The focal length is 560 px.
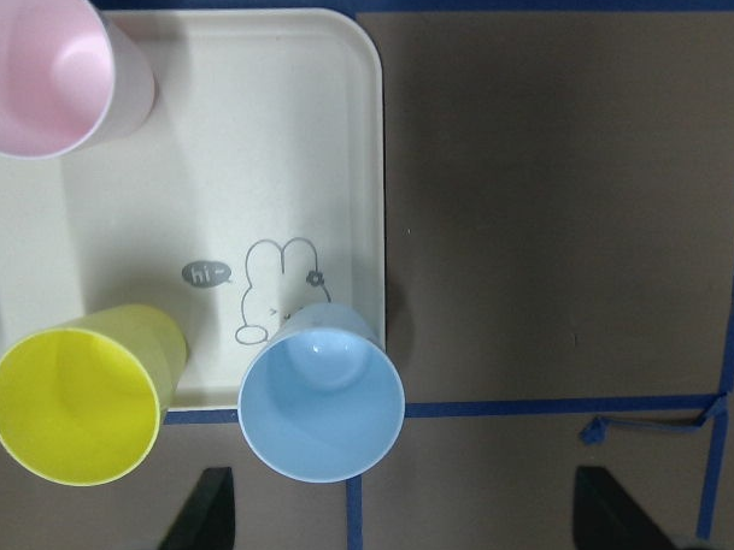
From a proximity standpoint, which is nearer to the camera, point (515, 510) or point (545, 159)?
point (545, 159)

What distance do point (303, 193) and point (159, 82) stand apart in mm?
97

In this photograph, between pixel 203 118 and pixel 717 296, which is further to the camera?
pixel 717 296

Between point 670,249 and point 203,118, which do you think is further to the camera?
point 670,249

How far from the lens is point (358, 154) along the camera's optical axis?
31.4 cm

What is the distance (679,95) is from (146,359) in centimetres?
31.7

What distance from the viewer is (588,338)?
1.139ft

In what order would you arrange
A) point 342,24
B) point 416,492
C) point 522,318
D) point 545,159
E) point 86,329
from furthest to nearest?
point 416,492 → point 522,318 → point 545,159 → point 342,24 → point 86,329

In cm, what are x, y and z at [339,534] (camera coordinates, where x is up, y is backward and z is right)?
(-17.3, -37.1, -1.8)

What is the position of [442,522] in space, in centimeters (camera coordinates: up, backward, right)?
(-16.6, -37.2, 5.1)

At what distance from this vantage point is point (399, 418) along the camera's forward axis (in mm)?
260

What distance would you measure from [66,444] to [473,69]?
0.948 feet

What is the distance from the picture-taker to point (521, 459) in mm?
364

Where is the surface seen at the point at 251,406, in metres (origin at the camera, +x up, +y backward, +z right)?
(-0.063, -0.269, -0.056)

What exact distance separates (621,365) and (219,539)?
0.29 m

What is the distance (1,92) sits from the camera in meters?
0.26

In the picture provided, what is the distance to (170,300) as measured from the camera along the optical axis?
1.083 ft

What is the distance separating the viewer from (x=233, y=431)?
13.85 inches

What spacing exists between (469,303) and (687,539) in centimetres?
23.2

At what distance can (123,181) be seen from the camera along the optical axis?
31.3cm

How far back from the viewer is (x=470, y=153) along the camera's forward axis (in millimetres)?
319

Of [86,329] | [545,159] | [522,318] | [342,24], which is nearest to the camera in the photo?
[86,329]

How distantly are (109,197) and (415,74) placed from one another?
7.27 inches
